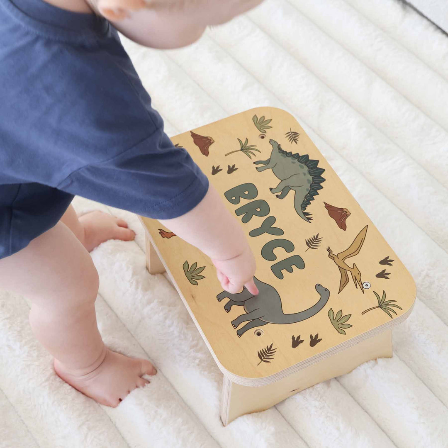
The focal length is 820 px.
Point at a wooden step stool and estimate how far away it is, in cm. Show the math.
Location: (283, 239)
Edge pixels: (244, 111), (316, 382)
Apparent size = √((316 - 244)² + (382 - 111)²) = 280 px
Actual size ≈ 28.1 cm
Distance from the camera = focal length × actual size / apparent size = 820 × 28.1 / 280 = 82.3 cm
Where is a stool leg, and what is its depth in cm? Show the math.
Location: (300, 378)
Edge pixels: (219, 413), (391, 342)
Apparent size = √((391 - 219)² + (413 - 342)²) = 186 px
Actual size ≈ 19.7 cm
Distance from the camera = focal length × actual size / apparent size = 820 × 19.7 / 186 = 86.8 cm
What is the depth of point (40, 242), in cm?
73.6
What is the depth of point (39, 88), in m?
0.59
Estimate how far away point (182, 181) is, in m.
0.64
